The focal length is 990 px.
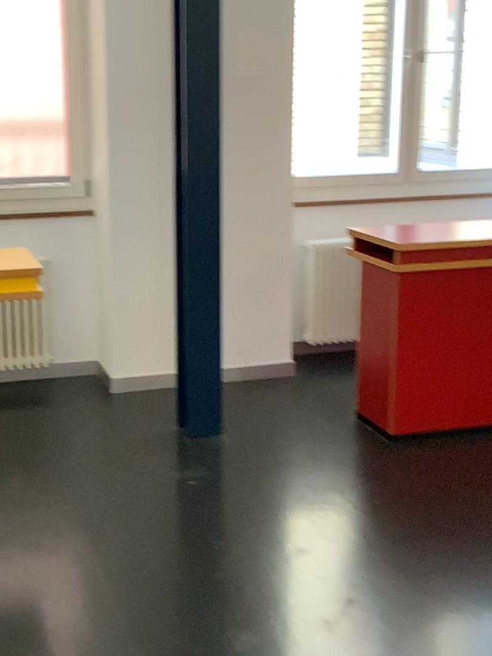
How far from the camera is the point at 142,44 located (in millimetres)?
4774

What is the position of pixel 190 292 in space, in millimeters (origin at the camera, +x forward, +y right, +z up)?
(4363, -246, 157)

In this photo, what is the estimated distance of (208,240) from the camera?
4.30 metres

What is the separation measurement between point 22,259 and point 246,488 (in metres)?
1.25

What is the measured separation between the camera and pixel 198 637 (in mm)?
2886

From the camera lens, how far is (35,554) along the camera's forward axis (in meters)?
3.34

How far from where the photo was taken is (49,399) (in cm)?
493

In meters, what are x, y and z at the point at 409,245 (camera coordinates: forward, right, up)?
(4.59, 0.74, 0.38)

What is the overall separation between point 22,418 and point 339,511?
1.70 meters

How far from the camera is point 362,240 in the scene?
15.3 feet

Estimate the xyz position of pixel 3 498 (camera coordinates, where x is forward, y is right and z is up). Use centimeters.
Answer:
(377, -93, -65)

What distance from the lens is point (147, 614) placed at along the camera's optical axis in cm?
299

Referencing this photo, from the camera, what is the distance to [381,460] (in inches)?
167

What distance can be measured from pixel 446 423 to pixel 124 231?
1.80 meters

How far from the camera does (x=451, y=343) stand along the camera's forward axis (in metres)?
4.52
